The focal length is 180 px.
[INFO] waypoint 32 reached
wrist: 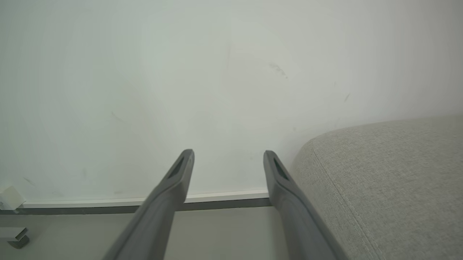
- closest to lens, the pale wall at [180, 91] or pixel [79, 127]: pale wall at [180, 91]
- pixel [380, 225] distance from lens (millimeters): 163
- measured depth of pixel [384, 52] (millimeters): 358
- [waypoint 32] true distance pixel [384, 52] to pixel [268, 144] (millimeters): 320
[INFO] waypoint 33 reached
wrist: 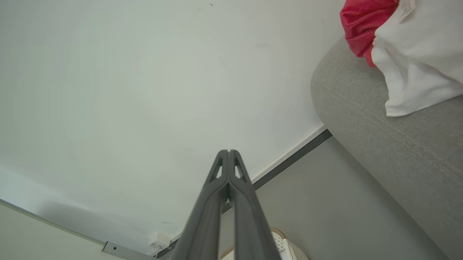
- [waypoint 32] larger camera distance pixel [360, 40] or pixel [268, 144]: pixel [268, 144]
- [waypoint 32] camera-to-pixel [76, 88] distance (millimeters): 431
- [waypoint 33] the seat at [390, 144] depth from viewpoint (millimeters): 216
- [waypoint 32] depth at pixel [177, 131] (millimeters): 479
